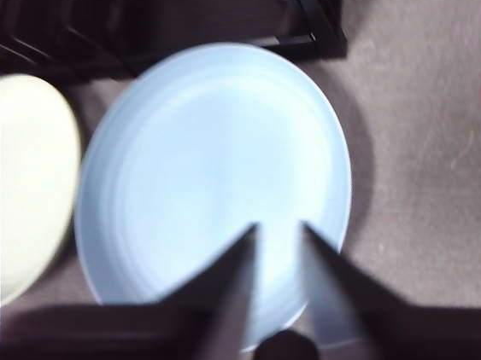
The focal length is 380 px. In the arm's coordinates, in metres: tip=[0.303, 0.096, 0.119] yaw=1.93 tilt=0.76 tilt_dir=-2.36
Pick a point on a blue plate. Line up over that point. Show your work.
Blue plate: at (225, 140)
Going straight down, the gripper lands at: (344, 252)
Offset right in the image: about -0.084 m
Offset up in the image: about 0.081 m
Image right, in the arm's axes = (cos(yaw), sin(yaw)) = (cos(1.93), sin(1.93)) = (-0.352, 0.936)
Image up, in the arm's axes = (-sin(yaw), cos(yaw)) = (-0.936, -0.352)
Move = offset right * image right + offset up * image up = -0.084 * (-0.352, 0.936) + 0.081 * (-0.936, -0.352) = (-0.046, -0.107) m
Goal = tip + move = (0.303, 0.096) + (-0.046, -0.107) = (0.257, -0.011) m
Length of the move = sqrt((-0.046)^2 + (-0.107)^2) = 0.116 m
Lined up already (within 0.02 m)? 0.116 >= 0.02, so no
